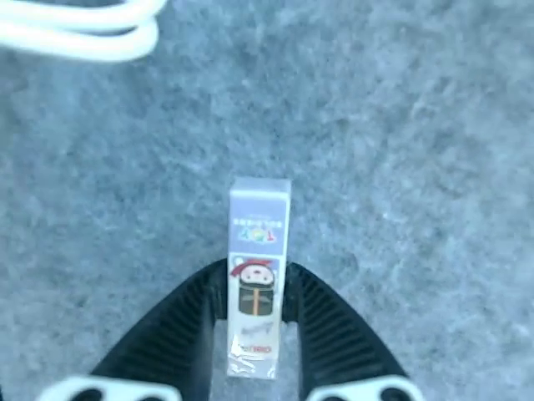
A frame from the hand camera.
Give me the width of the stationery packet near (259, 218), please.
around 1.7 cm
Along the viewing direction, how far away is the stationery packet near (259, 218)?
around 10.5 cm
